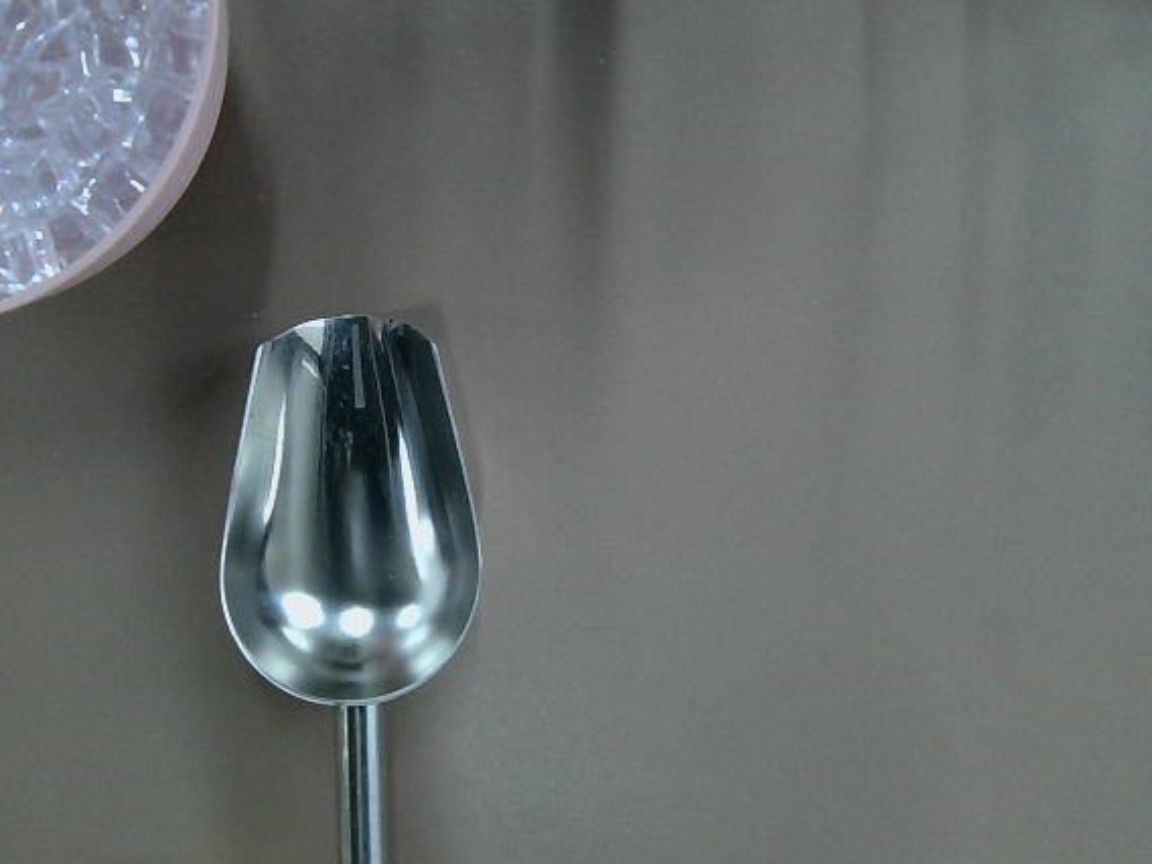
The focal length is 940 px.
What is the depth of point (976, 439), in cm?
38.3
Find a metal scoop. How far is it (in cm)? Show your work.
Pixel: (351, 552)
Opposite edges: (224, 600), (466, 622)
Size in the image = sqrt((466 - 224)^2 + (622 - 600)^2) = 243 px
Real size ≈ 9.0 cm
Depth = focal length * real size / size in the image = 940 * 9.0 / 243 = 34.8 cm
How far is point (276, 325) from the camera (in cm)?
37.9
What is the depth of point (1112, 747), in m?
0.393
